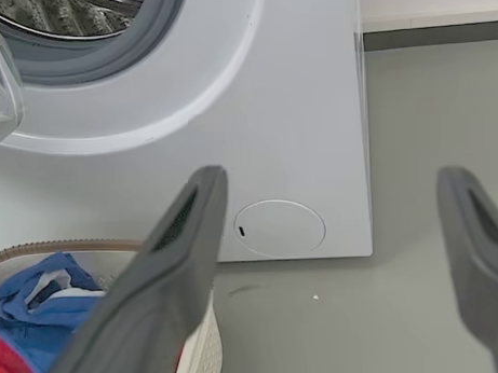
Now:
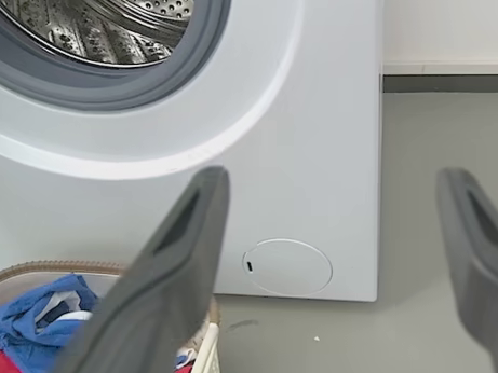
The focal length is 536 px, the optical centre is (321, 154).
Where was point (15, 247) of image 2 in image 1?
[0, 229]
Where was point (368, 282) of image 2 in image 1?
[363, 238]
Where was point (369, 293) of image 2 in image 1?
[365, 248]
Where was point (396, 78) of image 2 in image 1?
[379, 34]
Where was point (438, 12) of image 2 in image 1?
out of view
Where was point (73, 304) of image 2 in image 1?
[64, 282]
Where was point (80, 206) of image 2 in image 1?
[62, 185]
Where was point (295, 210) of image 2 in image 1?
[281, 170]
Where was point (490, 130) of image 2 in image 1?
[476, 80]
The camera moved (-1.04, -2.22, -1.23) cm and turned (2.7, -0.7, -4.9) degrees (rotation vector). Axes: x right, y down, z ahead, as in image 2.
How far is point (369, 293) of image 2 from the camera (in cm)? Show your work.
Same point in image 1: (365, 248)
Lens distortion: small
Without the rotation = (365, 248) rotated by (-2.7, 0.7, 4.9) degrees = (363, 278)
Disparity in y = 278 - 293 = -15 px
Pixels from centre = 278 - 154 = 124 px
Depth = (focal length · move down - pixels from centre · move ahead) / disparity = (536 · (-2.22) - 124 · (-1.23)) / (-15) = (-1189.92 - (-152.52)) / (-15) = -1037.4 / (-15) = 69.2 cm
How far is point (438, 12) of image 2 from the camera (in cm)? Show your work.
Same point in image 1: out of view, so can't triangulate
Depth by eye ≈ 103.7 cm
